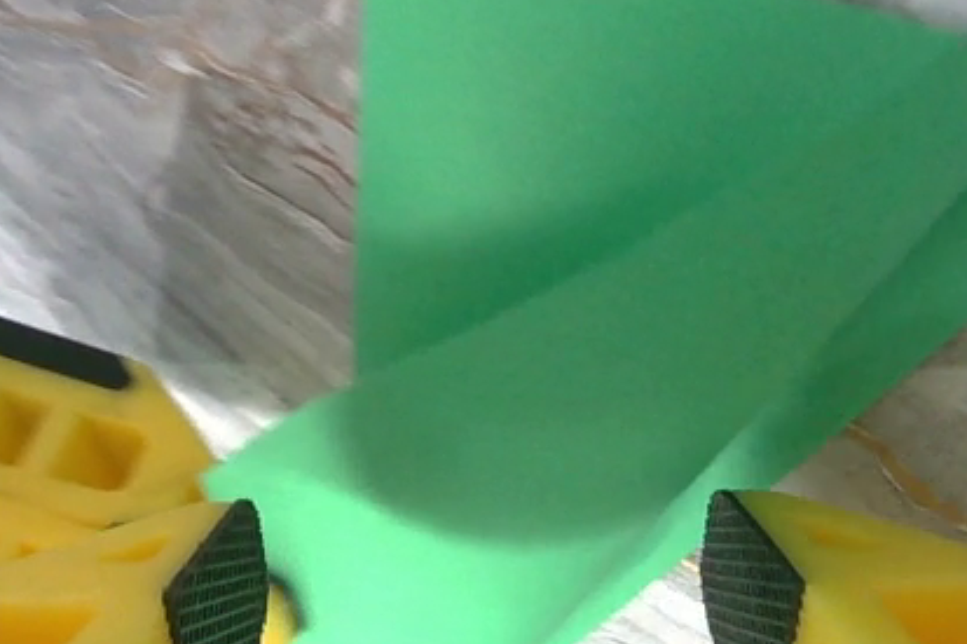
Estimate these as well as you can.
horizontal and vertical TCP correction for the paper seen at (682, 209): Right 0.021 m, up 0.030 m.
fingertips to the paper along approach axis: 0.016 m.
